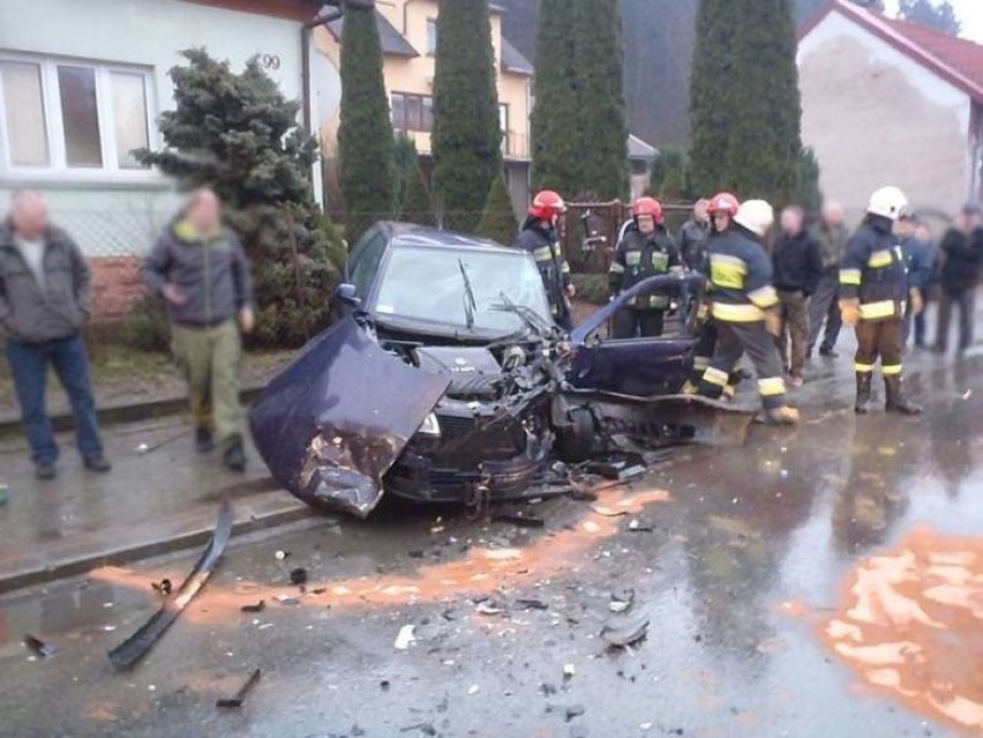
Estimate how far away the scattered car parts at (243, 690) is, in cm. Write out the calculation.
Edges: (216, 707), (261, 671)
Real size ≈ 23.3 cm
Size in the image = √((261 - 216)² + (707 - 671)²) = 58 px
Focal length ≈ 940 px
Depth = focal length × real size / size in the image = 940 × 23.3 / 58 = 377.6 cm
